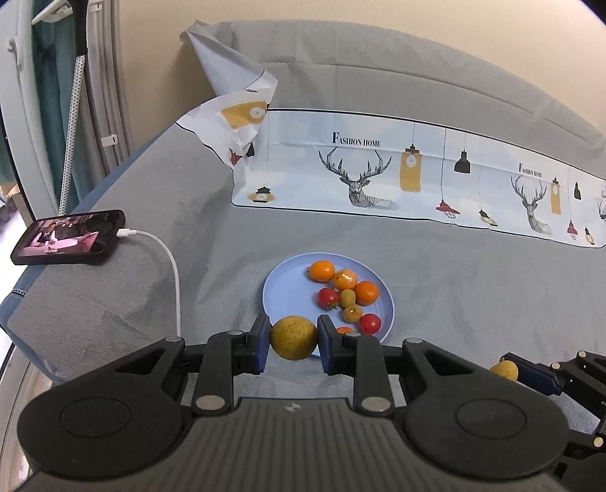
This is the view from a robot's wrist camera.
Report the depth value at the orange at (x=367, y=293). I need it in cm. A rough figure will do. Tell me briefly.
Answer: 42cm from the camera.
Find the distance between the red tomato at (x=369, y=323) and the camera. I need it in cm. A rough figure will do. Tell me briefly.
Answer: 38cm from the camera.
In this image, is the orange at (x=367, y=293) narrower than 2.5cm? (yes/no)
Answer: no
